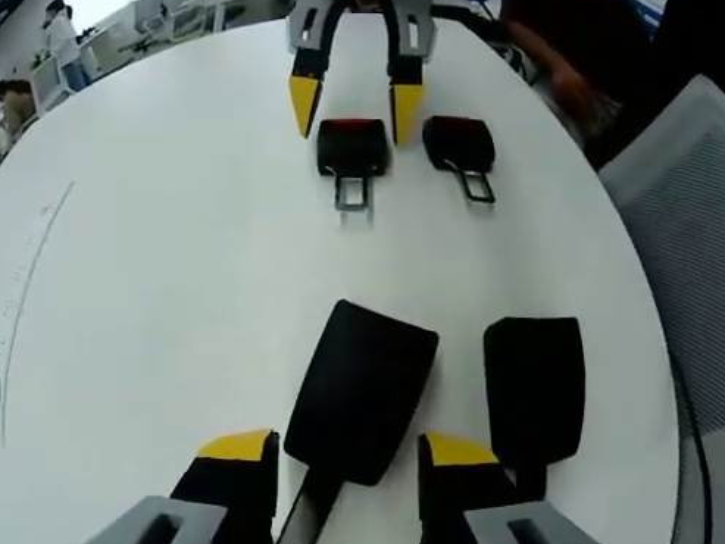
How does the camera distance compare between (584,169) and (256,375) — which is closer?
(256,375)

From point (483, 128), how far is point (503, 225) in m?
0.08

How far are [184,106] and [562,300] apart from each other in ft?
1.35

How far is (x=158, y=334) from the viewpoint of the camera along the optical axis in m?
0.16

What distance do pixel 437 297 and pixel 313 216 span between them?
0.09 meters

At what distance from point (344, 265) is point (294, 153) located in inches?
4.35

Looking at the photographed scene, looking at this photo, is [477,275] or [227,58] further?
[227,58]

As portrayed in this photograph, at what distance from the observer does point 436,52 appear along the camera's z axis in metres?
0.35

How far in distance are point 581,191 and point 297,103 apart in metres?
0.25

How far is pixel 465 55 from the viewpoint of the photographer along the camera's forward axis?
35.6 centimetres

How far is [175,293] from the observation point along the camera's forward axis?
0.567 feet

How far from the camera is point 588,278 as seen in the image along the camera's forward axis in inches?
7.26

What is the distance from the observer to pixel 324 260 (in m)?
0.18

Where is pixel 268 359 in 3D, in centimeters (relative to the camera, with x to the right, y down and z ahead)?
(-5.0, 4.7, 15.6)

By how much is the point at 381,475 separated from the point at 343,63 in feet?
1.30

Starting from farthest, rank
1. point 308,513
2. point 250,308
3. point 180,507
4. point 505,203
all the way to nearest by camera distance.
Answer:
point 505,203 > point 250,308 > point 308,513 > point 180,507

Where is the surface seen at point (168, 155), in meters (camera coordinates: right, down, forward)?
(-0.181, -0.113, 0.238)

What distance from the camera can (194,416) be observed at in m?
0.14

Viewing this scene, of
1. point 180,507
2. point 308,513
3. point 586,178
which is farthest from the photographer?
point 586,178

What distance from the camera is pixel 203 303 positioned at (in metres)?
0.17

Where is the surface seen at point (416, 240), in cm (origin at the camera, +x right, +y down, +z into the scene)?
(3.4, -2.0, 19.3)

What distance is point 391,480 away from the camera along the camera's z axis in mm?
129

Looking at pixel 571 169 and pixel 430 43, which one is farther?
pixel 571 169
